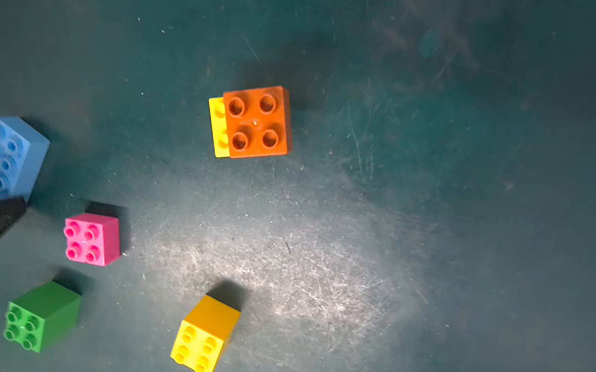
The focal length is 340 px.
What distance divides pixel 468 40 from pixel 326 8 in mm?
85

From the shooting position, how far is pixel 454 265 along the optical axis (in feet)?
0.76

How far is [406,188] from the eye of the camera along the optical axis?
22.9 centimetres

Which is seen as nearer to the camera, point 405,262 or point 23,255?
point 405,262

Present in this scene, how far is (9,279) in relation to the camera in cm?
28.6

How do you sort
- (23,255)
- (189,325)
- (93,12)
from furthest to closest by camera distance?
(23,255) > (93,12) > (189,325)

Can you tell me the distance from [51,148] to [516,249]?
34.5 cm

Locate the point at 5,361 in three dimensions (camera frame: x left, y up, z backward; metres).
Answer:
(0.291, -0.162, -0.299)

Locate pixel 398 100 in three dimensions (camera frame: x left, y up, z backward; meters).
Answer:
(-0.062, 0.048, -0.224)

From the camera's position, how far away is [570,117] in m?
0.21

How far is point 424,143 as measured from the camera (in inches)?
8.86

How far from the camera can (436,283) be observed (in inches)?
9.22

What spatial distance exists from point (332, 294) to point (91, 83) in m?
0.23

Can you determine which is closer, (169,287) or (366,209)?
(366,209)

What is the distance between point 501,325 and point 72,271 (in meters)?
0.34

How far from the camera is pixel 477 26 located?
0.21 metres

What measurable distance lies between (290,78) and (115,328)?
24.4 cm

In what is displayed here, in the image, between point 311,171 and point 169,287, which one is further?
point 169,287

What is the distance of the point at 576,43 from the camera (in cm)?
20.9

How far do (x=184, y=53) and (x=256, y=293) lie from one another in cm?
17.0

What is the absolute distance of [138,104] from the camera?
248mm

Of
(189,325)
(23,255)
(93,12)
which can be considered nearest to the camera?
(189,325)

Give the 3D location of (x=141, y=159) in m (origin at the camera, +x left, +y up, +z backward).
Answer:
(0.120, 0.018, -0.253)
